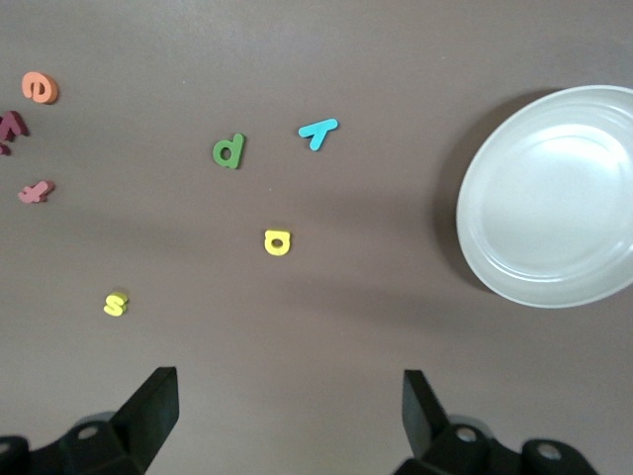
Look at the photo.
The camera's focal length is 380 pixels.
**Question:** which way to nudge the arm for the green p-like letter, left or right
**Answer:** Left

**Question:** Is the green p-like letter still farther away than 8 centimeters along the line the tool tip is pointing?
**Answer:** Yes

